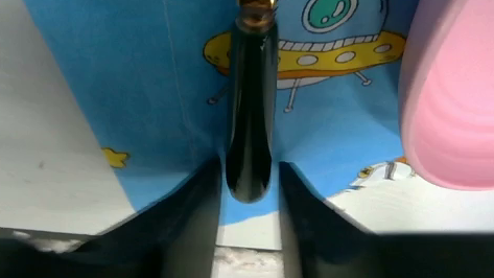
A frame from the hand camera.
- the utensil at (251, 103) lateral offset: Right 0.002 m.
